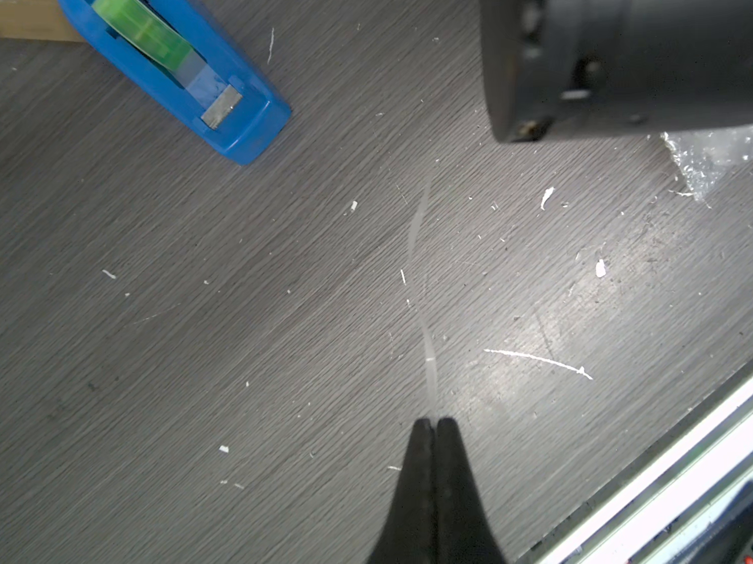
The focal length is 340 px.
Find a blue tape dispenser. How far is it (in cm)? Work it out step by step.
Pixel: (158, 36)
Edge pixels: (142, 88), (206, 13)
Size in the image = √((206 − 142)² + (88 − 13)²) = 99 px
Actual size ≈ 5.4 cm
Distance from the camera = focal length × actual size ÷ size in the image = 340 × 5.4 ÷ 99 = 18.5 cm
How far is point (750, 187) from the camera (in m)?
0.24
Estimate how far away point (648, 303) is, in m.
0.24
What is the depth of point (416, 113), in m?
0.23
